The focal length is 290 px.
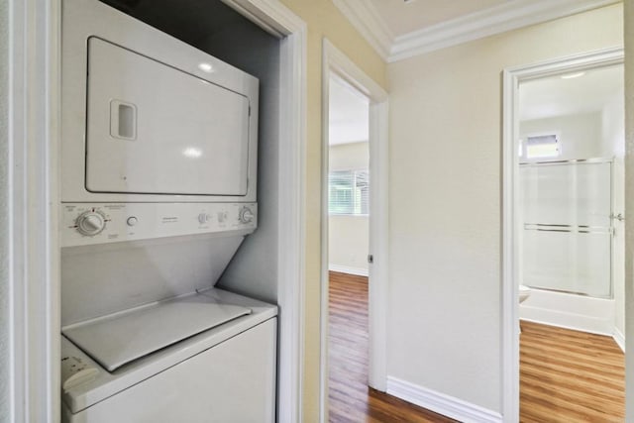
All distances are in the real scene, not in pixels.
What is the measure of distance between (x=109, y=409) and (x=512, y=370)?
2.00m

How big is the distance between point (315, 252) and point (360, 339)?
2.00 m

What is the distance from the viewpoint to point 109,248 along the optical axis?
0.79 m

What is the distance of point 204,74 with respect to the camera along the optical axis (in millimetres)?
972

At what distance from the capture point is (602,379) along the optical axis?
2.29 m

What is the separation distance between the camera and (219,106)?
1019 millimetres

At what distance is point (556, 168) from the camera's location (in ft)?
12.5

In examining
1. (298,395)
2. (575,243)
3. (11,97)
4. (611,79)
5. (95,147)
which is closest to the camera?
(11,97)

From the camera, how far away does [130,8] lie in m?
1.34

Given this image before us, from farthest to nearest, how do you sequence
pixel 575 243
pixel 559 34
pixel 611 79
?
pixel 575 243, pixel 611 79, pixel 559 34

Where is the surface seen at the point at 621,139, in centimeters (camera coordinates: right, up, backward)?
(305, 72, -293)

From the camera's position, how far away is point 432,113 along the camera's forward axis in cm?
197

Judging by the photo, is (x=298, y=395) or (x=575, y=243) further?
(x=575, y=243)

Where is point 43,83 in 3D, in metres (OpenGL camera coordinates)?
(-0.50, 0.23, -0.53)

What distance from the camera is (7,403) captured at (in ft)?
1.64

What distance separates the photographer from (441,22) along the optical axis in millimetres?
1822

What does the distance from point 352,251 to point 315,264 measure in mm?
4430

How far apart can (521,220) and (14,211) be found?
4.81 metres

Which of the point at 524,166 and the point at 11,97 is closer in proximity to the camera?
the point at 11,97

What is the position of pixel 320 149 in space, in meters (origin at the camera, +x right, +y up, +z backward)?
(0.02, 0.29, -1.36)

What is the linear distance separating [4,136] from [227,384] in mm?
831

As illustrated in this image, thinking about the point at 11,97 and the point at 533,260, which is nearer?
the point at 11,97

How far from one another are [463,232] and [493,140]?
59 centimetres
